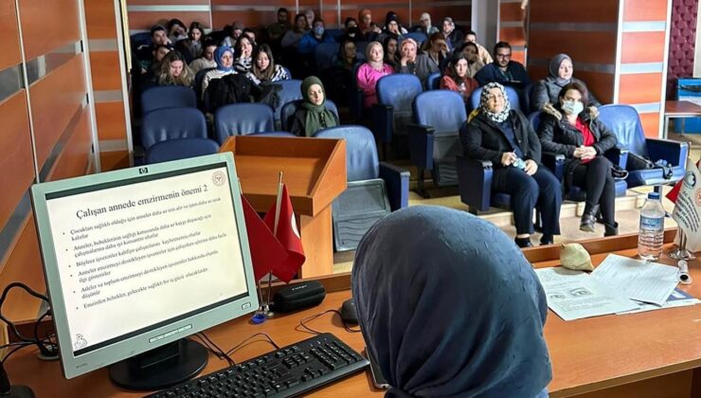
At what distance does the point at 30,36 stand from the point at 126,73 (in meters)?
3.00

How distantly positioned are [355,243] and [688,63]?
257 inches

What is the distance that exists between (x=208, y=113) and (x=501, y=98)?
259 centimetres

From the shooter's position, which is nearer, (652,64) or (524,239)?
(524,239)

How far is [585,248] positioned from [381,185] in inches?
89.8

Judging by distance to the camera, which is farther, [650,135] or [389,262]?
[650,135]

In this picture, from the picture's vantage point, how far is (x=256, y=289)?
1.64 m

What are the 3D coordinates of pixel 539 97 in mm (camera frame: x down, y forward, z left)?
(-797, 5473, -1479)

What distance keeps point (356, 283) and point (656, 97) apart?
5.49 meters

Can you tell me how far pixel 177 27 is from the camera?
9516 millimetres

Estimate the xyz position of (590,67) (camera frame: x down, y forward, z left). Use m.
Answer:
(-1.10, 5.87, -2.02)

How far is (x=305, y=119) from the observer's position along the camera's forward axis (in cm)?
494

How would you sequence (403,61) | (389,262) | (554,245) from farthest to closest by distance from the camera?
(403,61) > (554,245) > (389,262)

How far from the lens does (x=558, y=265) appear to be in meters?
2.07

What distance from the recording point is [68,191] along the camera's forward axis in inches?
52.3

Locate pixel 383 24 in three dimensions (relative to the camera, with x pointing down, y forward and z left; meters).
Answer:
(-3.01, 12.05, -0.56)

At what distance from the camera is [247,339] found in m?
1.66

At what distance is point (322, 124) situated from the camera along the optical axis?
494cm

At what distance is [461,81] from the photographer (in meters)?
6.30

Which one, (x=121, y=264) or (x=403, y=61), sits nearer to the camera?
(x=121, y=264)

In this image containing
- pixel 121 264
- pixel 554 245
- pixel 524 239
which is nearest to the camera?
pixel 121 264

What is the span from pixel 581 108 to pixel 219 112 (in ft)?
8.34

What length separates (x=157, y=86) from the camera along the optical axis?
5.90 metres
